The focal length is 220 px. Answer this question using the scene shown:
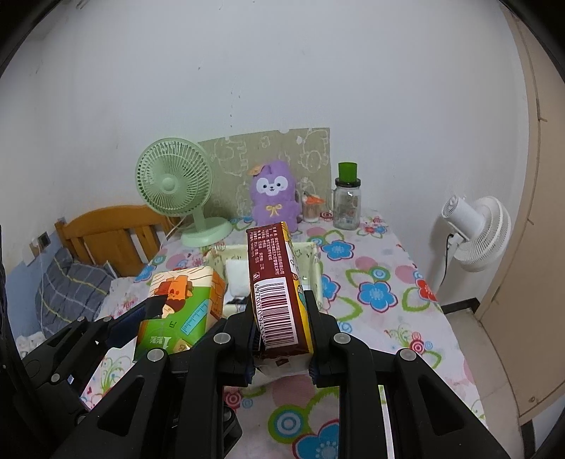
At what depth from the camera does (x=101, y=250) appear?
842 millimetres

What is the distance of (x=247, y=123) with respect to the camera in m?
0.603

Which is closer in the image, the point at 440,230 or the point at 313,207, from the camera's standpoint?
the point at 313,207

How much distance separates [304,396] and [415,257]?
0.813 metres

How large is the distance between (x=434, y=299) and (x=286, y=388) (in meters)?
0.323

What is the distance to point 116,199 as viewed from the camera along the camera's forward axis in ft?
2.402

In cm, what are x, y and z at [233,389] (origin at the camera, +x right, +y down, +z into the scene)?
(-6.8, 21.1, 25.4)

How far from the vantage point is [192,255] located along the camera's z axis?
577mm

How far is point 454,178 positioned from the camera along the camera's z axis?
0.626 m

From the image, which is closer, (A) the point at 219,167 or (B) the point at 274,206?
(B) the point at 274,206

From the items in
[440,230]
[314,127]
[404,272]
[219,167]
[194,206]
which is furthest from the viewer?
[440,230]

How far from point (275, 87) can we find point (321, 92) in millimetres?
140

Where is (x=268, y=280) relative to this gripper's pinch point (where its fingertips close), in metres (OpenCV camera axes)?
(-0.006, -0.020, -0.037)

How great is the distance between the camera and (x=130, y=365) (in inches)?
10.83

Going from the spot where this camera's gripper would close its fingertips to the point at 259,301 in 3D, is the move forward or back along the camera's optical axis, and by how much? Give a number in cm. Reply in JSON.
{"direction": "back", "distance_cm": 4.3}

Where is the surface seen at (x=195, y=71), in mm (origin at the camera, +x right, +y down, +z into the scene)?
(-275, -550, 501)

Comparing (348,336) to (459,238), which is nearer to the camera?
(348,336)

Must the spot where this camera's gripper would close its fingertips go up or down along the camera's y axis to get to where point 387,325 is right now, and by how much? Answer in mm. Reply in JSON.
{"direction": "down", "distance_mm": 105}

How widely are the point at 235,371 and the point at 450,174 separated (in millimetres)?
923

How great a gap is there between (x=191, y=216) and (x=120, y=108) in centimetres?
54.8

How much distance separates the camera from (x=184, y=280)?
5.25 inches

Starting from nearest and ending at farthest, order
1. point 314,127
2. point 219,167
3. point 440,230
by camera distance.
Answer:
point 314,127, point 219,167, point 440,230

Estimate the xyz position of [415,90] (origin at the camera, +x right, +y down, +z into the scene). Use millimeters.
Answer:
(451, -505, 490)

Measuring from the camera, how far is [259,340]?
80 millimetres

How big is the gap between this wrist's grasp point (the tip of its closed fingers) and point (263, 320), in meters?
0.050

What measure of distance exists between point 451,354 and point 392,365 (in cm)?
32.1

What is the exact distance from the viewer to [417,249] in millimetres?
797
